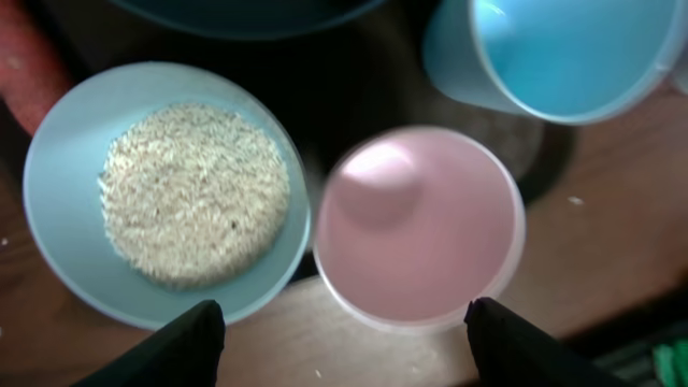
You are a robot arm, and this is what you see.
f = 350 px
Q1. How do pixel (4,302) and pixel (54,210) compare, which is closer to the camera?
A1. pixel (54,210)

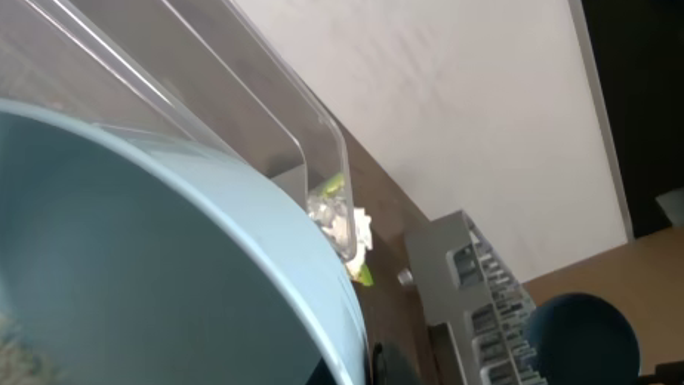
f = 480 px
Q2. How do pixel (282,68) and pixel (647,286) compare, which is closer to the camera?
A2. pixel (282,68)

